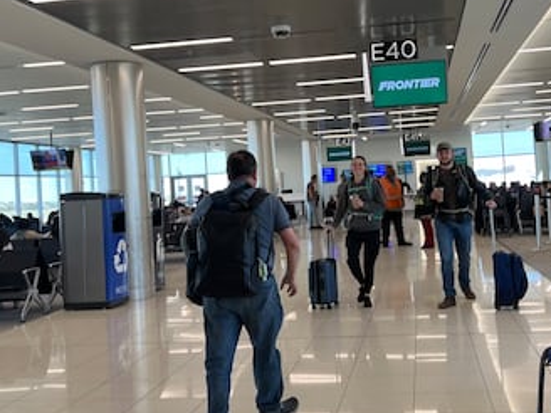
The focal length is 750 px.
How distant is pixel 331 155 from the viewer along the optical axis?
104 feet

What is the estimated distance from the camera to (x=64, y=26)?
28.2 ft

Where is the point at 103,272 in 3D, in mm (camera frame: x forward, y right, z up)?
(9832, -2192, -838)

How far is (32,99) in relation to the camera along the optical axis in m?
16.7

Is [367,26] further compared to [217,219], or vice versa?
[367,26]

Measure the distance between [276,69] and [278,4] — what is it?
4.60 meters

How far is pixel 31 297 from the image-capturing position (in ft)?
30.0

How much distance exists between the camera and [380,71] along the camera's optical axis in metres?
10.0

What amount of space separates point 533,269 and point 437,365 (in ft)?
19.4

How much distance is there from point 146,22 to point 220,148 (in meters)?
27.6

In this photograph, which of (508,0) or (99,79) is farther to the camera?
(99,79)

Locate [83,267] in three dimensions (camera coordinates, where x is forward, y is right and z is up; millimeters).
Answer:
(9866, -2455, -775)

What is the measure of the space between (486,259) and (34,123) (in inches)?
574

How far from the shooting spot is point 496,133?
38.6 m

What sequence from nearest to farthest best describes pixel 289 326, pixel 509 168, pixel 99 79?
pixel 289 326, pixel 99 79, pixel 509 168

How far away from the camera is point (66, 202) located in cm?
992

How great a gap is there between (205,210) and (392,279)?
22.7 feet

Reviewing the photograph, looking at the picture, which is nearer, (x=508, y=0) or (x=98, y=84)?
(x=508, y=0)

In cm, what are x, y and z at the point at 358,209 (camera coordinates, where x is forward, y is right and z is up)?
(818, 91, -2)

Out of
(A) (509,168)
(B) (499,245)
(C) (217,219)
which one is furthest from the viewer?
(A) (509,168)

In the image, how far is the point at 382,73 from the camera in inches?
395

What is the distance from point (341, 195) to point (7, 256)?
444cm

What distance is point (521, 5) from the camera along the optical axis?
8781 millimetres
